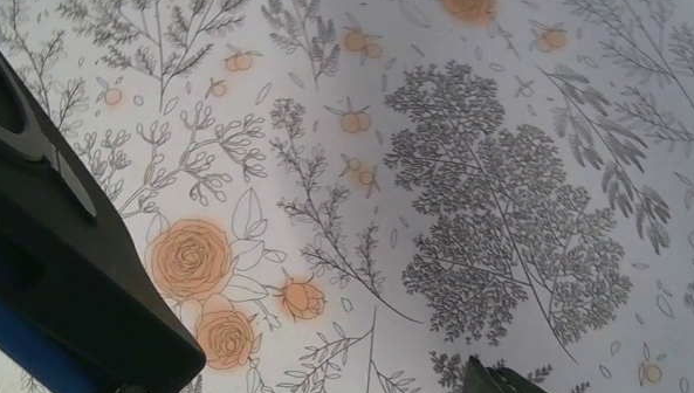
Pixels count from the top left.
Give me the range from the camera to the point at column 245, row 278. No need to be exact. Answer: roughly 23 centimeters
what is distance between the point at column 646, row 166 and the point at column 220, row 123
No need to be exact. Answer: roughly 22 centimeters
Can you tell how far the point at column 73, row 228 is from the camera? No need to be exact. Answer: roughly 8 centimeters
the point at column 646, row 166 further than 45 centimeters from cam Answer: nope
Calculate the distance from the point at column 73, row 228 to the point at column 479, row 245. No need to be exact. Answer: roughly 20 centimeters
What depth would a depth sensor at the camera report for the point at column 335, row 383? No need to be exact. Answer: roughly 22 centimeters
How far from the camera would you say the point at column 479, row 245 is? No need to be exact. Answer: roughly 25 centimeters
